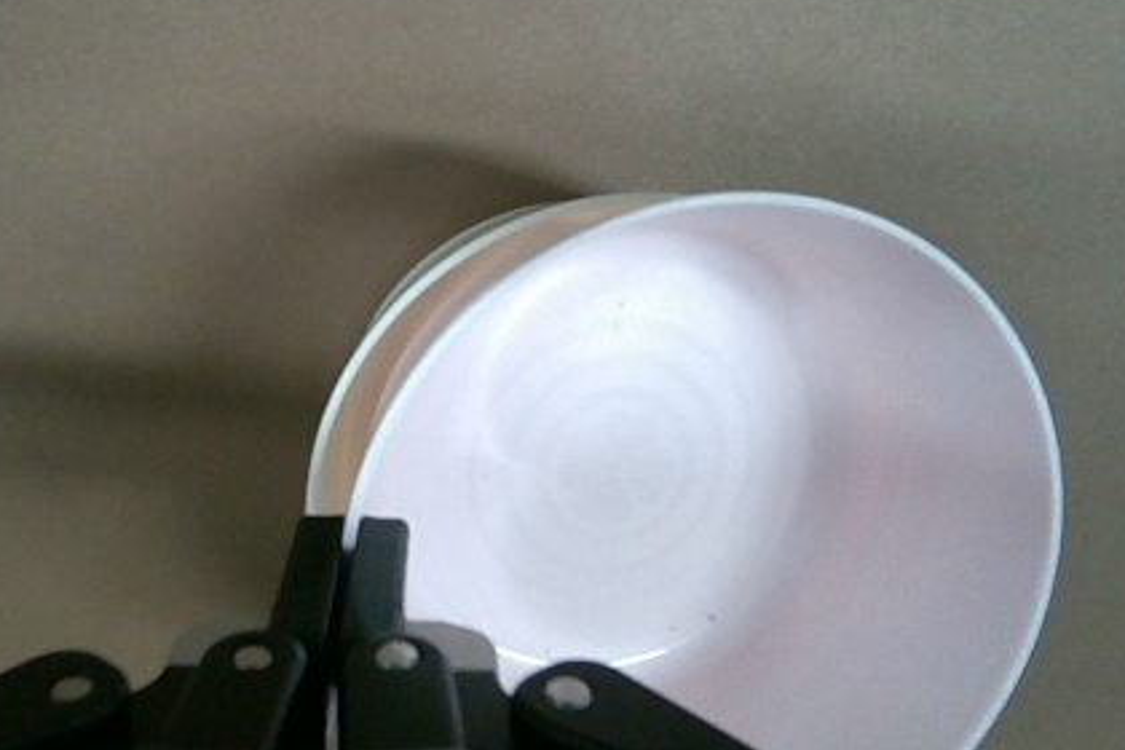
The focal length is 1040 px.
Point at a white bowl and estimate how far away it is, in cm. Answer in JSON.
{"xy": [724, 451], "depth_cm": 20.2}
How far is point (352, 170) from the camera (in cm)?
21.9
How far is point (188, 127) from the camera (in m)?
0.212
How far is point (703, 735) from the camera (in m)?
0.106
